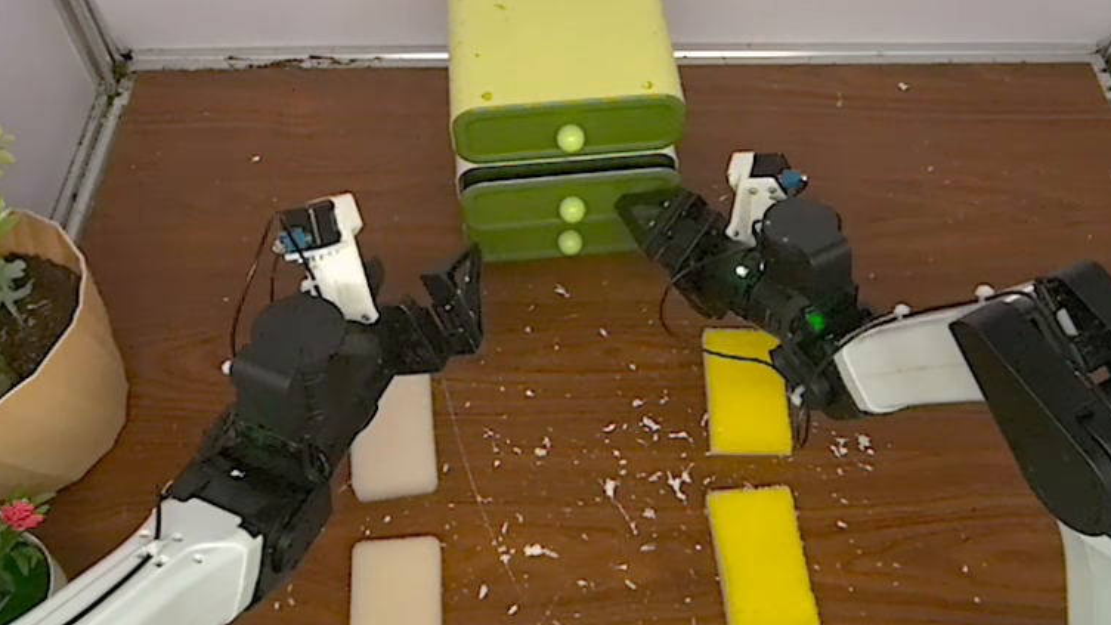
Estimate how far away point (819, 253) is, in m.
0.783
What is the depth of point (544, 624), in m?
0.840
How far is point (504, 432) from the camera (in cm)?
94.3
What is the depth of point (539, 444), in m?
0.941
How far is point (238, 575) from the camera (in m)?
0.590
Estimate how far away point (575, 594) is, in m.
0.858
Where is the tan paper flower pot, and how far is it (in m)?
(59, 423), 0.792 m
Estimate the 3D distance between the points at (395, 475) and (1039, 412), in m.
0.540
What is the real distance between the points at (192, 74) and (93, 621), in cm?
84.8
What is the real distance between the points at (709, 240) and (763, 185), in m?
0.080
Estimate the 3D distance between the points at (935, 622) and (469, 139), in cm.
53.6
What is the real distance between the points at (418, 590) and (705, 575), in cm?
22.9
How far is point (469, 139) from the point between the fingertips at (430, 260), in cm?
12.2
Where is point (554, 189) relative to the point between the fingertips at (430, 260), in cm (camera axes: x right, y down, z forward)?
9.8, -5.2, 11.1
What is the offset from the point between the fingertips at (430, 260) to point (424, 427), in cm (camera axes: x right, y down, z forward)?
-1.6, 15.4, 9.0
